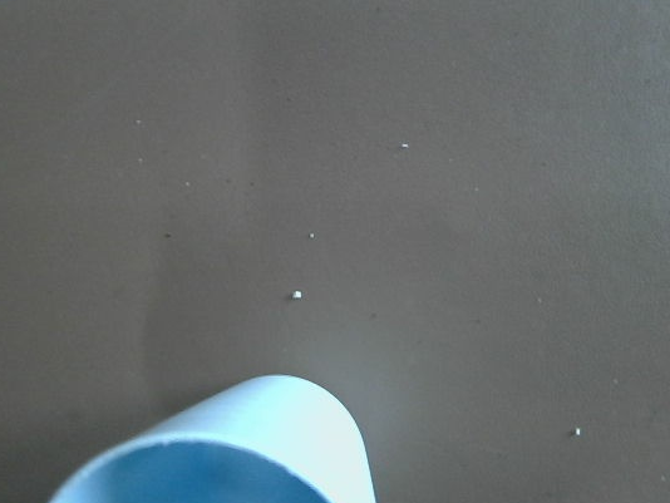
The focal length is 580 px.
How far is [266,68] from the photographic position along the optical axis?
0.193 meters

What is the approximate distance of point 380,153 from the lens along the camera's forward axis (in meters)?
0.191

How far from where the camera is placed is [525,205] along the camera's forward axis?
0.614ft

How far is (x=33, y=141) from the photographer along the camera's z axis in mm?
203

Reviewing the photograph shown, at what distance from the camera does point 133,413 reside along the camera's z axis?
0.675 feet

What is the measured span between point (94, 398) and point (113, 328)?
2.6 centimetres

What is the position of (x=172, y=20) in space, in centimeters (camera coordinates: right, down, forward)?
(-5.5, -7.9, 19.5)

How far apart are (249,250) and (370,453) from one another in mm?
80

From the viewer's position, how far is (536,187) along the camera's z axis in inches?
7.34

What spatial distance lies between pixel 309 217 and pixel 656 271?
0.112 meters

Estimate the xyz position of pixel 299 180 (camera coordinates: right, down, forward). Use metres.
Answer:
(-0.012, -0.024, 0.194)

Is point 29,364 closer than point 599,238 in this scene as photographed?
No

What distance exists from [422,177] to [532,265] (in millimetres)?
46

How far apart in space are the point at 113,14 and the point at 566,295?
179mm

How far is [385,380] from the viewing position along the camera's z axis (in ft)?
0.642

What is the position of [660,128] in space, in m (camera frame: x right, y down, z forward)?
(0.102, -0.039, 0.181)

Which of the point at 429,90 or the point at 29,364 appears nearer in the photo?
the point at 429,90

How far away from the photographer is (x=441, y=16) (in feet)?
0.610

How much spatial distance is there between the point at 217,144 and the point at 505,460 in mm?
143

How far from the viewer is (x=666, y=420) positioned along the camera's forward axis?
0.187 metres
